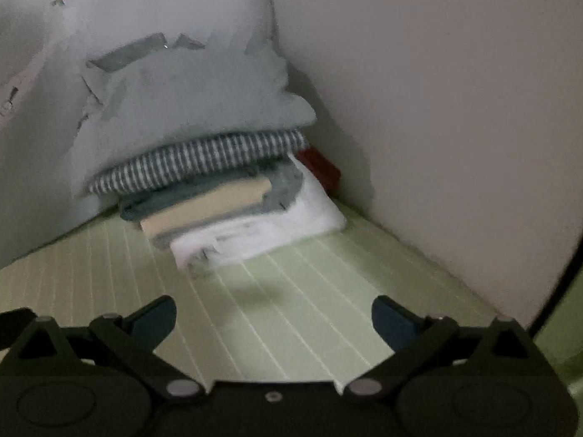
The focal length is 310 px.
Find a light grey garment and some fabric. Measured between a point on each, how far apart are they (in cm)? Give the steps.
Light grey garment: at (285, 178), depth ≈ 40.5 cm
Fabric: at (159, 168), depth ≈ 32.8 cm
Difference in the image plane ≈ 14.2 cm
Depth difference = 40.5 − 32.8 = 7.7 cm
Distance = √(difference in the image plane² + depth difference²) = √(14.2² + 7.7²) = 16.2 cm
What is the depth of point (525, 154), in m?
0.20
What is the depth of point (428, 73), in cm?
26.5
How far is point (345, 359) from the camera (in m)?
0.28
